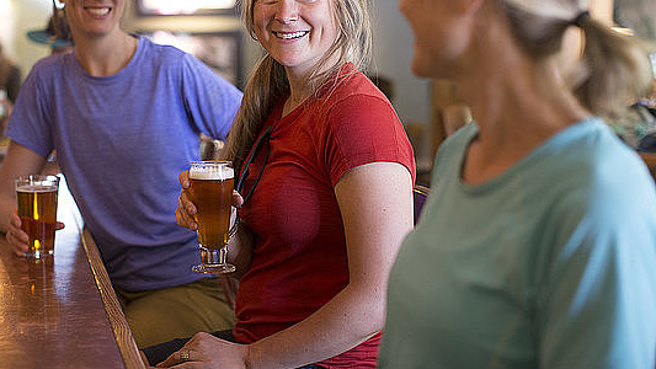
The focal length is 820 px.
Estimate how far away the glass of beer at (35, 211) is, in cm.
177.1
